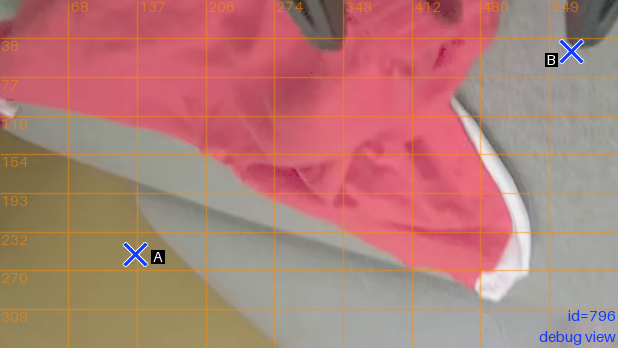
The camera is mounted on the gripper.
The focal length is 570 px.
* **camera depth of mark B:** 180 mm
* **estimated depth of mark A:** 974 mm
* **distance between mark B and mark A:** 878 mm
